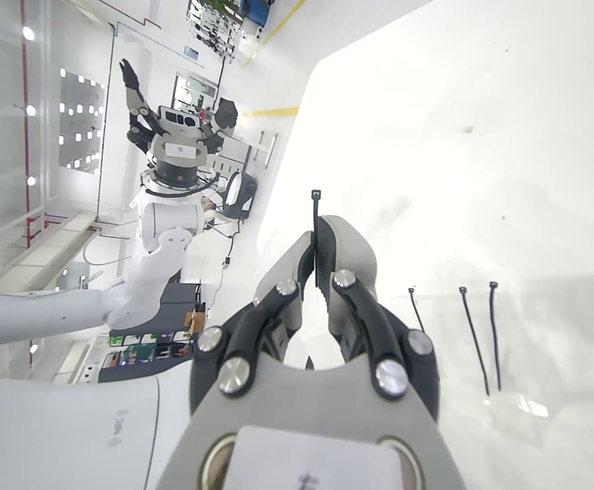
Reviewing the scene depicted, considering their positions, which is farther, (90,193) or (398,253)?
(90,193)

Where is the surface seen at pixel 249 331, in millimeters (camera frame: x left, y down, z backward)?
(22, 34, -68)

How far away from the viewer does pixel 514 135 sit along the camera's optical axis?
0.633ft

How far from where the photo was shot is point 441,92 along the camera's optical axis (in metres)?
0.261

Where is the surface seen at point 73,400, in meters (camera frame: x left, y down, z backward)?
(0.330, 0.234, -0.279)

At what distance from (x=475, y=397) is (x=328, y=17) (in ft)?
9.486

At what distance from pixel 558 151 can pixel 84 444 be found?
57.1 cm

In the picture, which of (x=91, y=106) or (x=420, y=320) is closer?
(x=420, y=320)

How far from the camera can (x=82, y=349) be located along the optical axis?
13.012ft

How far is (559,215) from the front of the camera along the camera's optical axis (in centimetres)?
16.1

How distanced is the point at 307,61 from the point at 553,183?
2.784m

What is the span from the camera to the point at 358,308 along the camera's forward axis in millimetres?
76

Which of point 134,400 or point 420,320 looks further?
point 134,400

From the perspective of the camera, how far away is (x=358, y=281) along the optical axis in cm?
8.8

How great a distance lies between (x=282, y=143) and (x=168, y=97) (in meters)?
4.930

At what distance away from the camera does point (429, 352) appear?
6.4 centimetres

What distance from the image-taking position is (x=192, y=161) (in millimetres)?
322
